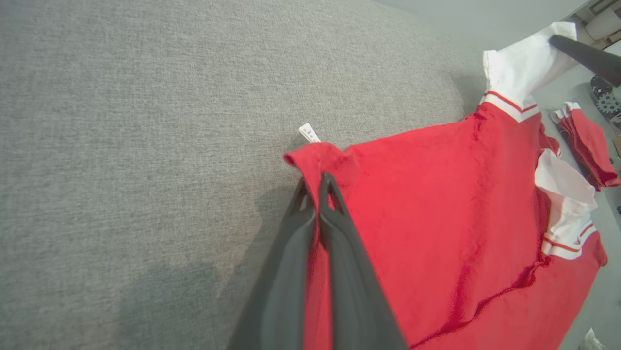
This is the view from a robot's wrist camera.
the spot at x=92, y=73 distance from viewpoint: 12.6 cm.
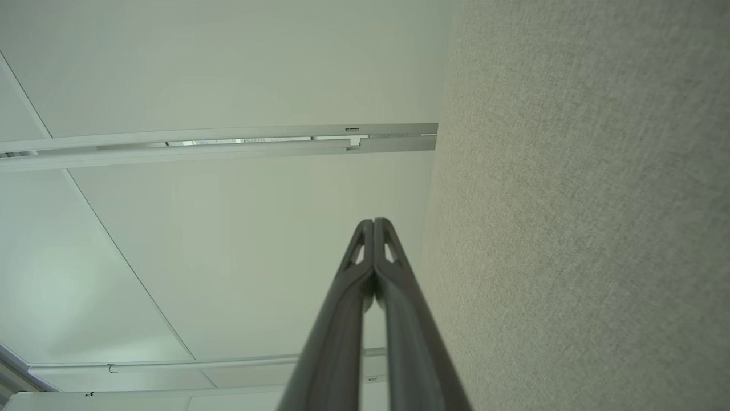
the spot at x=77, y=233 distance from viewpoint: 84.1 cm.
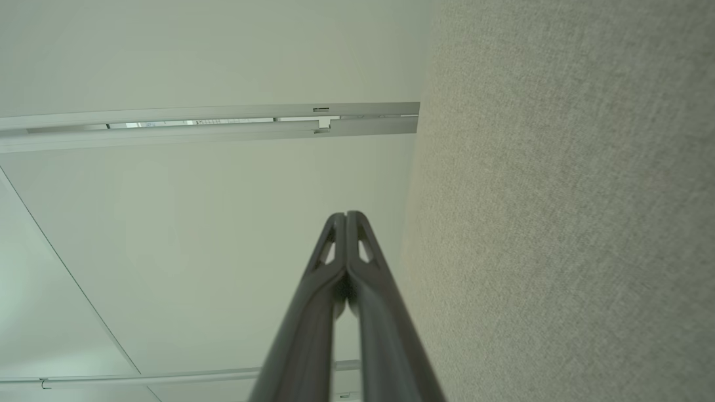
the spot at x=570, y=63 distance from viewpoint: 15.9 cm.
